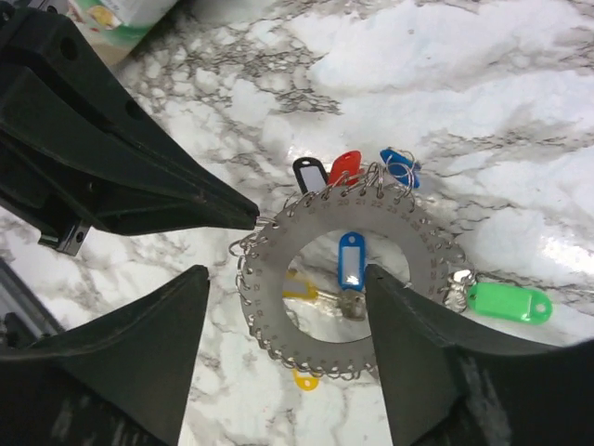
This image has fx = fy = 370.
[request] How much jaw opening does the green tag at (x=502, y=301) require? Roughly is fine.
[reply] Best guess: 21 mm.
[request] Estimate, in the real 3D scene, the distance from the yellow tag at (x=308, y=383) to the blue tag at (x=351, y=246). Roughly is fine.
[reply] I get 121 mm.
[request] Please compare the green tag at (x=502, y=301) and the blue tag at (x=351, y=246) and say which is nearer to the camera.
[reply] The nearer one is the green tag.
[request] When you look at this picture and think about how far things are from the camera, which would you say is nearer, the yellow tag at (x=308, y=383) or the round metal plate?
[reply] the round metal plate
